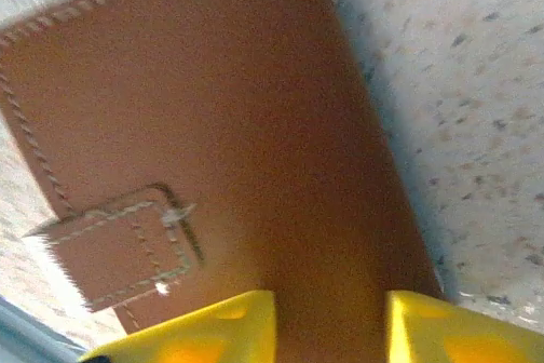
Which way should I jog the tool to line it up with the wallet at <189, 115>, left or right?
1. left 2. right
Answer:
1. left
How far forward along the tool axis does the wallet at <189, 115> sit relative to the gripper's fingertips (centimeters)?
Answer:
1.5cm.
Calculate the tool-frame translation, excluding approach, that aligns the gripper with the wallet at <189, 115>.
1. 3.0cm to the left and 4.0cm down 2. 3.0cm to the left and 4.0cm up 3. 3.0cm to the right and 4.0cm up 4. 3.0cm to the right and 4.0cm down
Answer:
2. 3.0cm to the left and 4.0cm up
